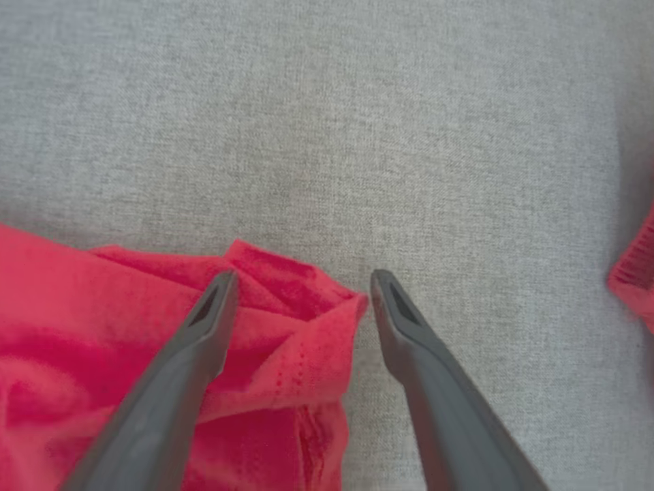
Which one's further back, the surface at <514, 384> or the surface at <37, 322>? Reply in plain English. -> Looks like the surface at <514, 384>.
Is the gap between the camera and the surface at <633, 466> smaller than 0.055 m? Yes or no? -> No
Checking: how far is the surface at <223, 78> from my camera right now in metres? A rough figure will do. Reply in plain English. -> About 0.12 m from the camera.
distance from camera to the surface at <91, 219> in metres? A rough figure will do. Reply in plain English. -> About 0.11 m from the camera.
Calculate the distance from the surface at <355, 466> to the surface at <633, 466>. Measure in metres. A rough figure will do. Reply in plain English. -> ~0.12 m
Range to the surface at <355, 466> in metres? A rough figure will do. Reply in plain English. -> Depth: 0.11 m.
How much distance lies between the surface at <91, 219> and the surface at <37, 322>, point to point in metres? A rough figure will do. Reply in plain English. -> Looks like 0.04 m.
